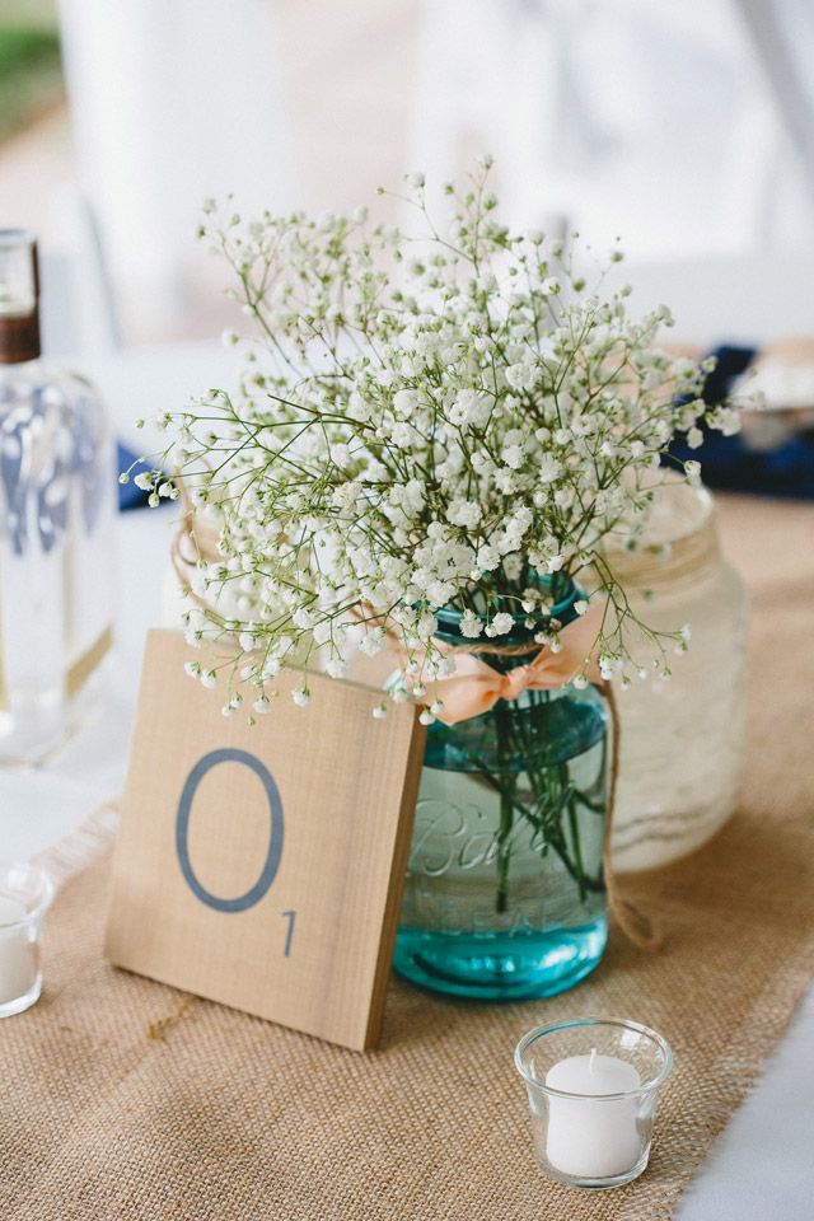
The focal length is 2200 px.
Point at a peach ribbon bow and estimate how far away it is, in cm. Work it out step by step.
Pixel: (520, 678)
Edge pixels: (421, 702), (595, 641)
Apparent size = √((595 - 421)² + (702 - 641)²) = 184 px
Actual size ≈ 7.6 cm
Depth = focal length · actual size / apparent size = 2200 · 7.6 / 184 = 90.9 cm
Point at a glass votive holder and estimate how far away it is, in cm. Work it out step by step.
Pixel: (593, 1098)
Edge pixels: (590, 1187), (595, 1018)
Apparent size = √((595 - 590)² + (1187 - 1018)²) = 169 px
Actual size ≈ 6.6 cm
Depth = focal length · actual size / apparent size = 2200 · 6.6 / 169 = 85.9 cm
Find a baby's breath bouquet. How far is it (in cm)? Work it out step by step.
Pixel: (439, 497)
Edge pixels: (363, 211), (534, 993)
Apparent size = √((534 - 363)² + (993 - 211)²) = 800 px
Actual size ≈ 32.7 cm
Depth = focal length · actual size / apparent size = 2200 · 32.7 / 800 = 89.9 cm
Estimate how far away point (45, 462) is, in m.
1.148
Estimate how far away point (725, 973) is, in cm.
99.0
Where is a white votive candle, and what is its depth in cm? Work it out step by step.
Pixel: (593, 1117)
Edge pixels: (592, 1052), (594, 1178)
Apparent size = √((594 - 592)² + (1178 - 1052)²) = 126 px
Actual size ≈ 4.9 cm
Depth = focal length · actual size / apparent size = 2200 · 4.9 / 126 = 85.6 cm
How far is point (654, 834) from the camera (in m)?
1.058
